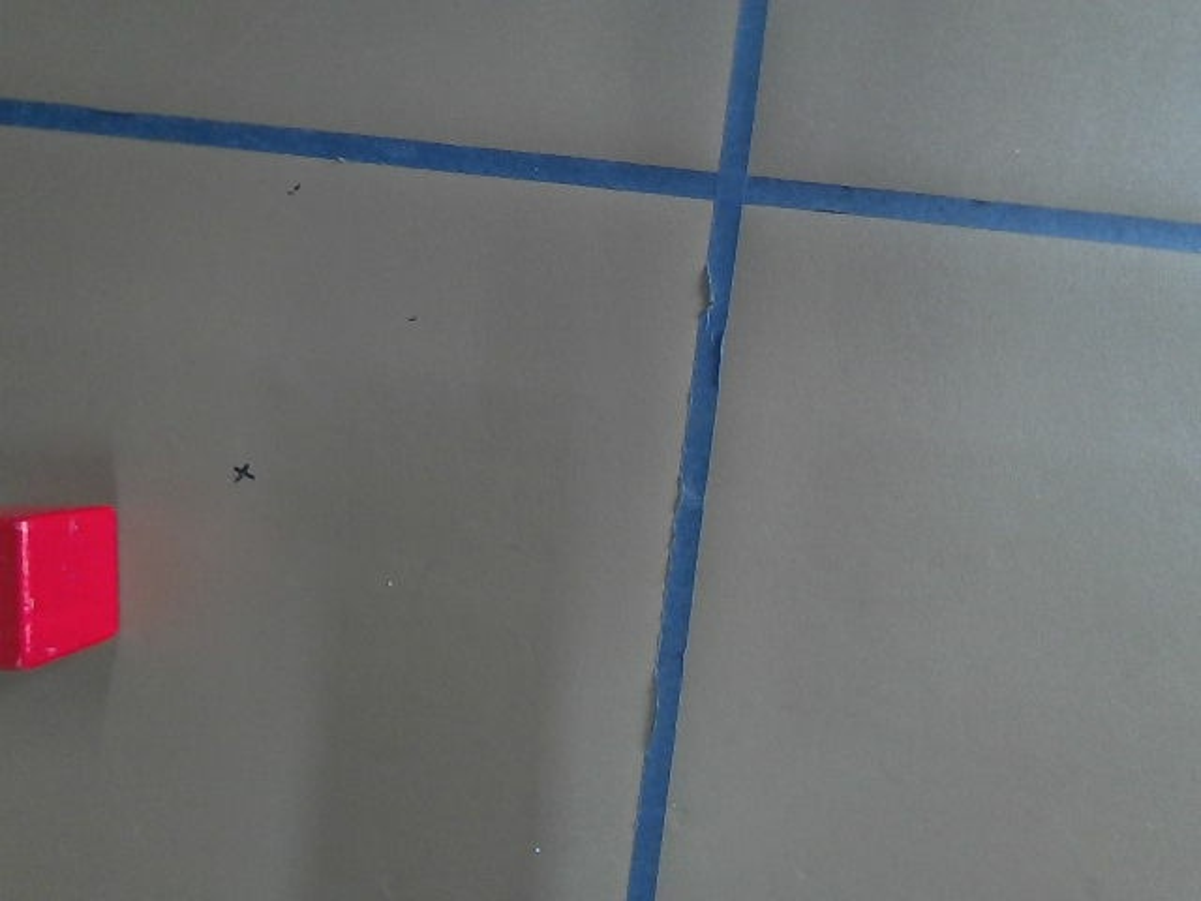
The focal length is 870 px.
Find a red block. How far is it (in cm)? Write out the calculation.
Position in the image: (59, 588)
Endpoints: (60, 509), (60, 659)
Apparent size = 659 - 509 = 150 px
Actual size ≈ 5.1 cm
Depth = focal length · actual size / apparent size = 870 · 5.1 / 150 = 29.6 cm
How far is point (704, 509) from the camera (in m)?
0.320
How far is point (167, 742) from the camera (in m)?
0.330
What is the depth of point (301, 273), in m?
0.324
